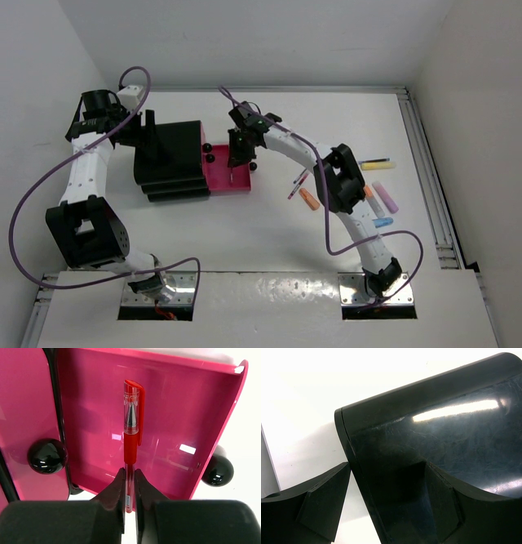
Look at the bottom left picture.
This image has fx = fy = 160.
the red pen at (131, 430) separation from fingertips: 5.3 cm
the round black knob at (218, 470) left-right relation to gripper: Right
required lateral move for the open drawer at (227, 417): Right
